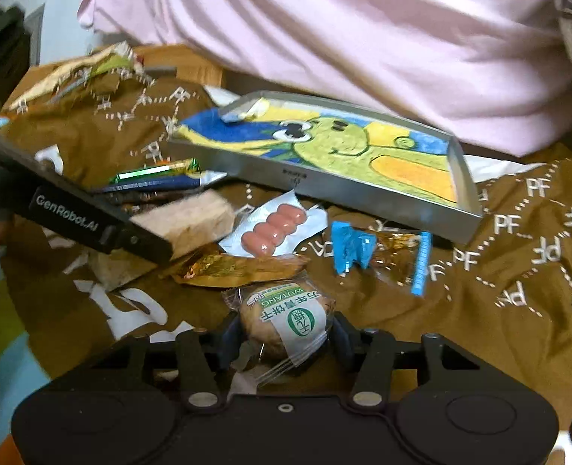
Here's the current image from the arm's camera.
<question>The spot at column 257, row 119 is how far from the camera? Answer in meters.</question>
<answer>0.439 meters.</answer>
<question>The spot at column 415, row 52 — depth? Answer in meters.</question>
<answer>0.360 meters.</answer>
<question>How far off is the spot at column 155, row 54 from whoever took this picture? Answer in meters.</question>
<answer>0.499 meters.</answer>
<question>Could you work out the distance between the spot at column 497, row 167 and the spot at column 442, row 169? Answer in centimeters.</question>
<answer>10.6 centimeters.</answer>
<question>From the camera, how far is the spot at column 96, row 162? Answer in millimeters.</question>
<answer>295 millimeters.</answer>
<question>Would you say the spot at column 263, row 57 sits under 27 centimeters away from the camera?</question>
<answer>No.</answer>
